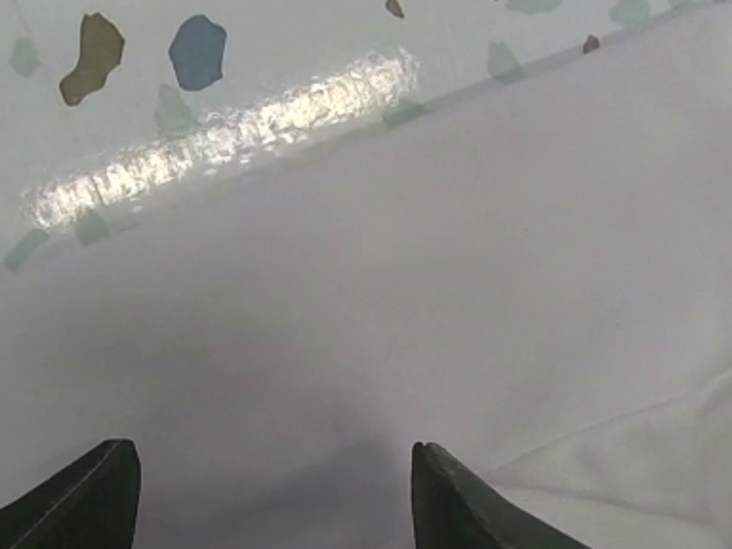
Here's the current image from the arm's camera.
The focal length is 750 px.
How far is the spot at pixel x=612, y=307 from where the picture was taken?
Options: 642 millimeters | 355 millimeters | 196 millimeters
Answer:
196 millimeters
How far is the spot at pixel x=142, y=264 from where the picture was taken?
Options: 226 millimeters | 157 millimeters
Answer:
157 millimeters
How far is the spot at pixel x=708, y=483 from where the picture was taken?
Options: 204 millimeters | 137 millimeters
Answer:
204 millimeters
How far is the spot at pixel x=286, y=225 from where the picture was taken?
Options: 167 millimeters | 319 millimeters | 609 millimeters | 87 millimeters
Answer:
167 millimeters
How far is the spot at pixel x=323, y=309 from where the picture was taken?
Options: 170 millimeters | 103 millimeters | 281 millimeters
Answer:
170 millimeters
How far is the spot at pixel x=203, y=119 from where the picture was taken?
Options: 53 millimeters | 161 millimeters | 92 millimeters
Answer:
161 millimeters
